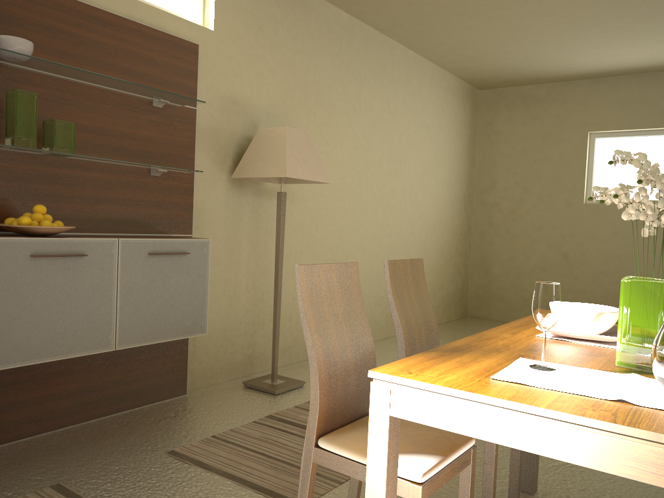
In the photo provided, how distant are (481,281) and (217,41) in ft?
16.2

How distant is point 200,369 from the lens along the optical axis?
389 centimetres

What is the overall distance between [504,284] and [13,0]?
6166 millimetres

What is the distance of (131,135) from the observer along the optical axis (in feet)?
10.8

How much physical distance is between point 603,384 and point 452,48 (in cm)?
509

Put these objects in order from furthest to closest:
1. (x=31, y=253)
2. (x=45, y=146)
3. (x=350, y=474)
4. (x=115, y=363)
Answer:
(x=115, y=363), (x=45, y=146), (x=31, y=253), (x=350, y=474)

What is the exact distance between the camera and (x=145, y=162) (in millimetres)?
3382

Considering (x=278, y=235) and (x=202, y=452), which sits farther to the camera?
(x=278, y=235)

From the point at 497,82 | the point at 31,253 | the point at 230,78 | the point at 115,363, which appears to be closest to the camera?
the point at 31,253

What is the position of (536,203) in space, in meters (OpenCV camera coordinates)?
(2.54, -0.57, 7.13)

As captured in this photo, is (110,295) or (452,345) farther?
(110,295)

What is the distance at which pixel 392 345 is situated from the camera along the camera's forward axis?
559cm

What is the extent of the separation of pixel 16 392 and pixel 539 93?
21.2 feet

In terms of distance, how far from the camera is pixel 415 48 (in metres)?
5.92

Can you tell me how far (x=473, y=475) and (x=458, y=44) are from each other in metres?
4.78

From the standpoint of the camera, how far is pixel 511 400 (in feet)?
4.09

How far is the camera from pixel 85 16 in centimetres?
303

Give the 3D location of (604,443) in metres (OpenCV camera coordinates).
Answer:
(0.54, 0.39, 1.14)

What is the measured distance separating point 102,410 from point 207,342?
0.85 meters

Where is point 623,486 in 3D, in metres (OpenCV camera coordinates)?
(1.36, 1.10, 2.67)

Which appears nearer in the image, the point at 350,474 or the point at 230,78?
the point at 350,474

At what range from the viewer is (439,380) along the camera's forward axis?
4.53 feet

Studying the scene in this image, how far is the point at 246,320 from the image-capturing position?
422cm
